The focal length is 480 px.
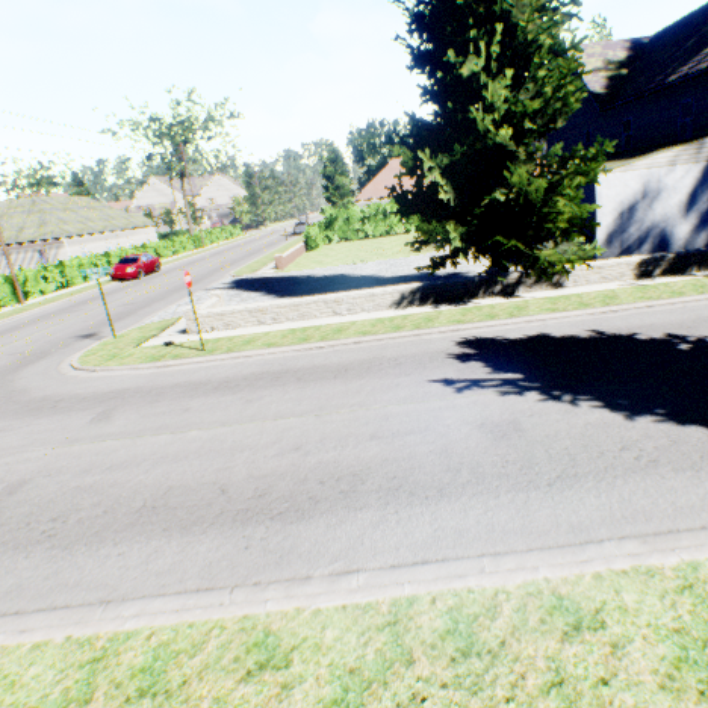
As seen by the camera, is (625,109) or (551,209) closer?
(551,209)

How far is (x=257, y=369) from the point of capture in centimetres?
1230

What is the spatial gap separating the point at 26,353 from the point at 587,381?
59.3 ft

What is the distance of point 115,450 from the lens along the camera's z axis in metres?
9.10

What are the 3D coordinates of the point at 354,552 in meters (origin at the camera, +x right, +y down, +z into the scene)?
(0.04, 2.22, 5.55)

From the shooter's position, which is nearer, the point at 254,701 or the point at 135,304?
the point at 254,701

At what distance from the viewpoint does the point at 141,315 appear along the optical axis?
853 inches

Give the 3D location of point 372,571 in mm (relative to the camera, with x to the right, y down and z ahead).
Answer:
(228, 2292, 5239)

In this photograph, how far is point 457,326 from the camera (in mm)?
13032

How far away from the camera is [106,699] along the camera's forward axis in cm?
429

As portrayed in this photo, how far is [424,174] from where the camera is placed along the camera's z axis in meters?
14.7

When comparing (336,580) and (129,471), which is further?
(129,471)

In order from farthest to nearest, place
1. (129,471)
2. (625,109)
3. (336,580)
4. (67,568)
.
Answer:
(625,109) > (129,471) > (67,568) > (336,580)

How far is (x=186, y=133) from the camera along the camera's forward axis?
7313 centimetres

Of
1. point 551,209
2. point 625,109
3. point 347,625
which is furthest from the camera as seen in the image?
point 625,109

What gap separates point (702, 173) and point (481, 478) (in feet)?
59.4

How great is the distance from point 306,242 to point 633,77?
2494 cm

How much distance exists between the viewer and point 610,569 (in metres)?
4.52

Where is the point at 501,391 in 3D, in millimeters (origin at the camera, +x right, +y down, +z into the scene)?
(2798, 683, 8902)

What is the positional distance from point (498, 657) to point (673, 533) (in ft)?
8.22

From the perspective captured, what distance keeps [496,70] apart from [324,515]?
13250mm

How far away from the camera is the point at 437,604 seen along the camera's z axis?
4.53 metres

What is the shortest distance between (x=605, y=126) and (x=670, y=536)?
91.7 feet
